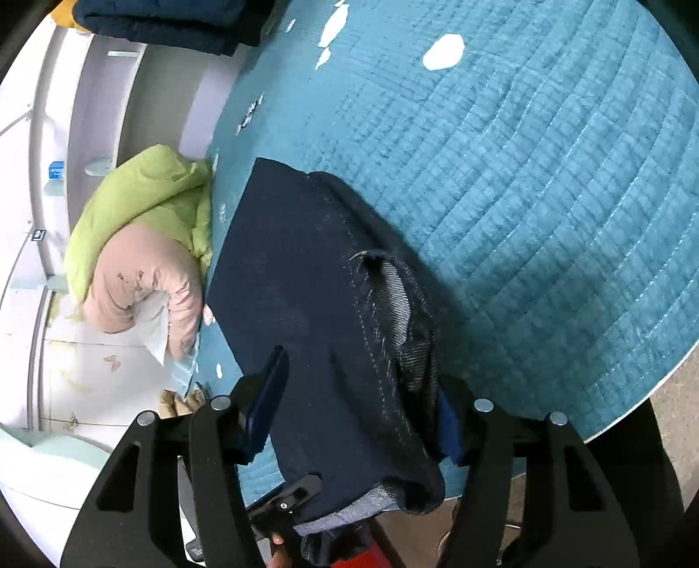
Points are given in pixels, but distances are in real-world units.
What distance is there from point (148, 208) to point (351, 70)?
0.625 m

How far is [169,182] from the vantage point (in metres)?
0.582

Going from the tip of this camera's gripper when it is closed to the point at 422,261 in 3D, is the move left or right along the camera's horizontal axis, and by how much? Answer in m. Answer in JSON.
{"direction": "right", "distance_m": 0.045}

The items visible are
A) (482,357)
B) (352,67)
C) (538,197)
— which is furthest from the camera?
(352,67)

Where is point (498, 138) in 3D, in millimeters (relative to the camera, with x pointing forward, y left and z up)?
(121, -86, 84)

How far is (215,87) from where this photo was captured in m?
0.711

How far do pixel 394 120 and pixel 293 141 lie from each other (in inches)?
7.16

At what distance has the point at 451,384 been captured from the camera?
8.7cm

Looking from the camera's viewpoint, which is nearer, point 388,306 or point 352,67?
point 388,306

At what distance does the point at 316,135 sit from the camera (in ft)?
0.893

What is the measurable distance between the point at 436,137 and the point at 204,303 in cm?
72.2

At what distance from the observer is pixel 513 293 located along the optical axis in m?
0.118

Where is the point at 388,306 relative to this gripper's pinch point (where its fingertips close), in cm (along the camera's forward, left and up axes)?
(1.6, -2.1, 2.5)

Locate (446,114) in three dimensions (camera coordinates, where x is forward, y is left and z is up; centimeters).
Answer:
(14.7, -6.6, 11.5)

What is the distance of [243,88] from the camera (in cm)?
59.8

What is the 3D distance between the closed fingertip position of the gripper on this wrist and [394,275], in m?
0.051

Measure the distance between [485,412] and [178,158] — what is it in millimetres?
892

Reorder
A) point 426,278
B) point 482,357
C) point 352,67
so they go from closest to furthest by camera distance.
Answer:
point 482,357 → point 426,278 → point 352,67

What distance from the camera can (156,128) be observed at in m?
0.711

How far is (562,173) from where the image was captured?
9.5 centimetres

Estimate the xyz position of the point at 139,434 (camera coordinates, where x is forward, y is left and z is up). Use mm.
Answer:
(53, 62, -45)

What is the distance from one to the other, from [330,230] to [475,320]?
0.111m

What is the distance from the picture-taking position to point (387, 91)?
18.9cm

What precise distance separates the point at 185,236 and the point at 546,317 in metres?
0.752

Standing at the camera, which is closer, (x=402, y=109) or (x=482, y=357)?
(x=482, y=357)

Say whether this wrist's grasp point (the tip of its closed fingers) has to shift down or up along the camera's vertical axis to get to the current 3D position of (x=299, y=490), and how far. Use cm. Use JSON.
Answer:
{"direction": "down", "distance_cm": 13.1}

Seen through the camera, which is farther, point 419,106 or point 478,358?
point 419,106
